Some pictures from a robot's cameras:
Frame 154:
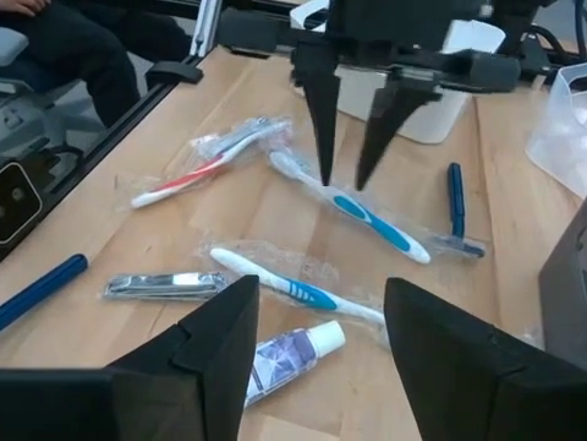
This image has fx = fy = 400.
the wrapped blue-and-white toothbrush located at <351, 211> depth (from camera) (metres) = 0.32
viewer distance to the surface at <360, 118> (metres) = 0.42
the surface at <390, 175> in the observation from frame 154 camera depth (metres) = 0.36
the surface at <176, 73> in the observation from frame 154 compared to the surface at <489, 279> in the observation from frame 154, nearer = surface at <489, 279> in the observation from frame 154
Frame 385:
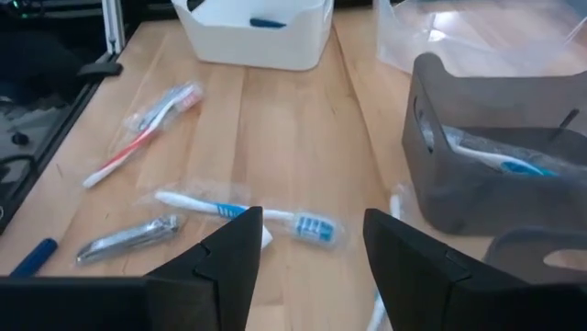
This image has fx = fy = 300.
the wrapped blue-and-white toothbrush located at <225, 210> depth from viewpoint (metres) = 0.25
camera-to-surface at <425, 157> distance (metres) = 0.23
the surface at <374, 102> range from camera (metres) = 0.34
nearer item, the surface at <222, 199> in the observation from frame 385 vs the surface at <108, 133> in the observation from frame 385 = surface at <222, 199> in the observation from frame 385
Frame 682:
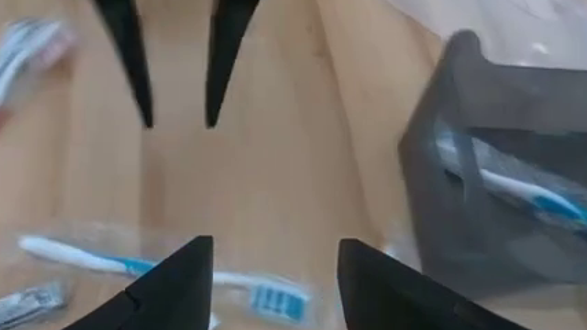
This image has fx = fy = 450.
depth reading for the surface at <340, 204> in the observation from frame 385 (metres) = 0.25
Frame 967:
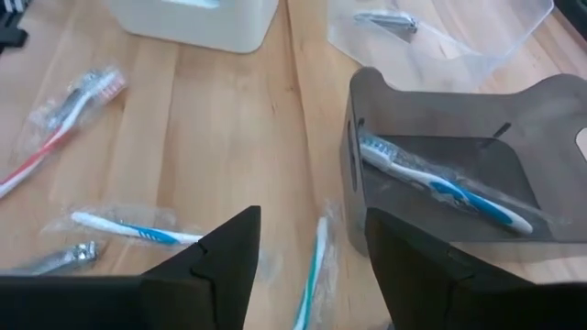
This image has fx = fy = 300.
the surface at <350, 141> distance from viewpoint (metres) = 0.24
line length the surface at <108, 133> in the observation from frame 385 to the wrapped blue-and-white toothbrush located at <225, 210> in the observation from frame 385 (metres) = 0.19
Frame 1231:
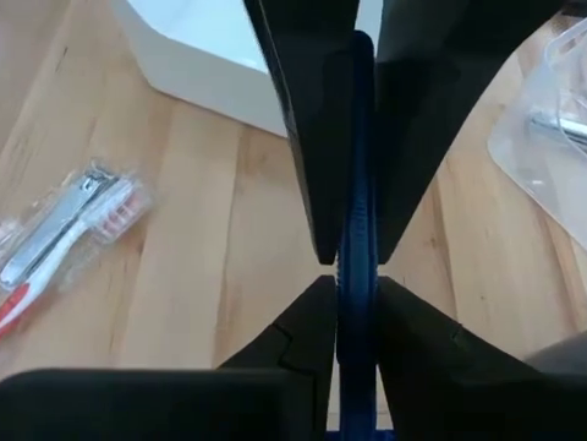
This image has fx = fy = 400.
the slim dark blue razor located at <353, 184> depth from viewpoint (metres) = 0.10
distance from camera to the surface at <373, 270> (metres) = 0.09
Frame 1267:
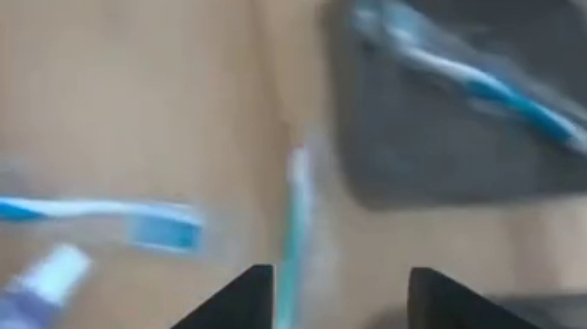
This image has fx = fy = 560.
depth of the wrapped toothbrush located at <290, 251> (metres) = 0.26
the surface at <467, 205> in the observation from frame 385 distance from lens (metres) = 0.20
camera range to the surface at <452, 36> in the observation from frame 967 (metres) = 0.38
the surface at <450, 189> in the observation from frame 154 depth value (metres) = 0.35
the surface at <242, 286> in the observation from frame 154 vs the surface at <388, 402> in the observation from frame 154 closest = surface at <242, 286> in the observation from frame 154
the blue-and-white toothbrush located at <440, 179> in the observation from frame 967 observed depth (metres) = 0.26
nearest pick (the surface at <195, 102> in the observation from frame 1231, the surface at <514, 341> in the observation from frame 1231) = surface at <514, 341> in the observation from frame 1231
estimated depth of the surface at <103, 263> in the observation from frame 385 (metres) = 0.23
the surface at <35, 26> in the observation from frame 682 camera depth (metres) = 0.29
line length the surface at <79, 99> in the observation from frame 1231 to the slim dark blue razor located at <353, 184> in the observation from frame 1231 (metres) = 0.25
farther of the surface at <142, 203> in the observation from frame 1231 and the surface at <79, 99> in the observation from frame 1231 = surface at <79, 99> in the observation from frame 1231
